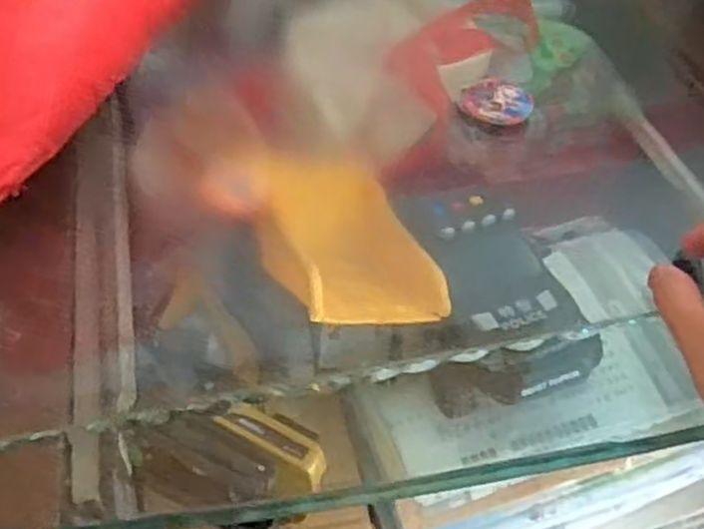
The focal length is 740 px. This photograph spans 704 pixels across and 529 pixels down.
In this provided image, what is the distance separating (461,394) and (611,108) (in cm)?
30.8

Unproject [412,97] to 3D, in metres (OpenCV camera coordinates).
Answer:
(0.046, -0.127, 0.565)

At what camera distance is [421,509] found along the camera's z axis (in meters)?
0.47

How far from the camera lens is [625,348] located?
516 millimetres

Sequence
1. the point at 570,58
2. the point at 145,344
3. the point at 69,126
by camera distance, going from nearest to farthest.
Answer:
1. the point at 69,126
2. the point at 145,344
3. the point at 570,58

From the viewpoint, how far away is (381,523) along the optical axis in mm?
486

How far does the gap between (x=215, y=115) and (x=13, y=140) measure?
0.972ft

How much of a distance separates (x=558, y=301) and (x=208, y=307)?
0.24 meters

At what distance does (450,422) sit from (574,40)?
0.36 metres

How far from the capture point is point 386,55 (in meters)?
0.57

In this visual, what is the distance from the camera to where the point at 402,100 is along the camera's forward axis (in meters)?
0.57

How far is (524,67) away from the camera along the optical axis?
62.7 cm

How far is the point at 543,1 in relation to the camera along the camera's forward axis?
703mm

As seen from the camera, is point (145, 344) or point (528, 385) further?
point (145, 344)

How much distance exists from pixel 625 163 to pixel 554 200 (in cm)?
6.7

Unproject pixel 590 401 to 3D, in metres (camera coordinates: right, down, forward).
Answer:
(0.160, 0.092, 0.500)

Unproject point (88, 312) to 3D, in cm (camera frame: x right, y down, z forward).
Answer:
(-15.1, 2.8, 42.6)

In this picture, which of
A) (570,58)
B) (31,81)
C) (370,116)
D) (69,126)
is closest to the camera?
(31,81)

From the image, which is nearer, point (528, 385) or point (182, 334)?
point (528, 385)

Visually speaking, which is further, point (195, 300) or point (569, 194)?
point (569, 194)

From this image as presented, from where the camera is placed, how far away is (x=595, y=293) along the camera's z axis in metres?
0.56

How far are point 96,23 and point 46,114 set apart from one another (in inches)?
2.38

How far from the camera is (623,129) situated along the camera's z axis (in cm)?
63.2
